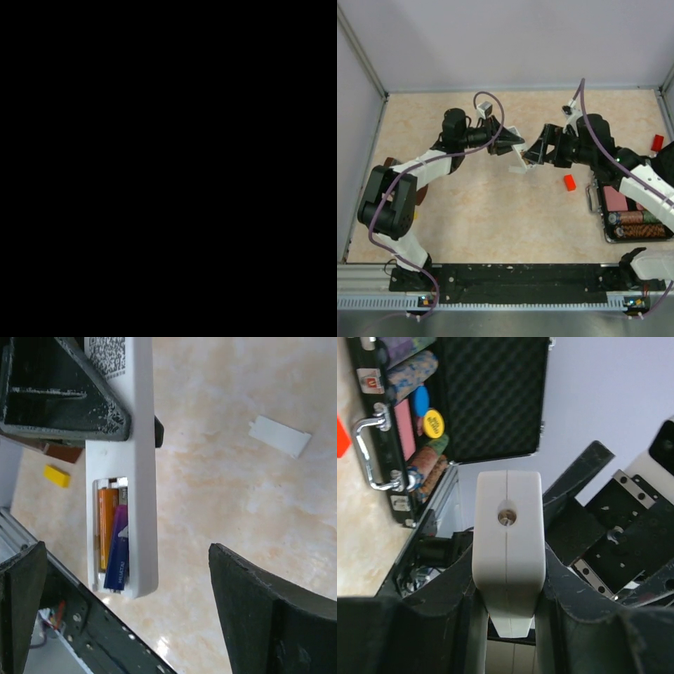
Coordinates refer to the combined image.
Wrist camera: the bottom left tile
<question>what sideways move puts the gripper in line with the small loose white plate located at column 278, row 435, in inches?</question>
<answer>6.2 inches to the right, roughly.</answer>
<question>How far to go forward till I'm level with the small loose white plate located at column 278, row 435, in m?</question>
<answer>0.187 meters forward.</answer>
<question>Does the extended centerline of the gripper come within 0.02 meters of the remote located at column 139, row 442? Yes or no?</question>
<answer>No</answer>
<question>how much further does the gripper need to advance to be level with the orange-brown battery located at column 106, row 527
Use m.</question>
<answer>Close to 0.015 meters.</answer>
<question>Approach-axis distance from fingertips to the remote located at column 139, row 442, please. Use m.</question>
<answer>The remote located at column 139, row 442: 0.043 meters.</answer>
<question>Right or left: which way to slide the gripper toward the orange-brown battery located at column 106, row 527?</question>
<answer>The orange-brown battery located at column 106, row 527? left.</answer>
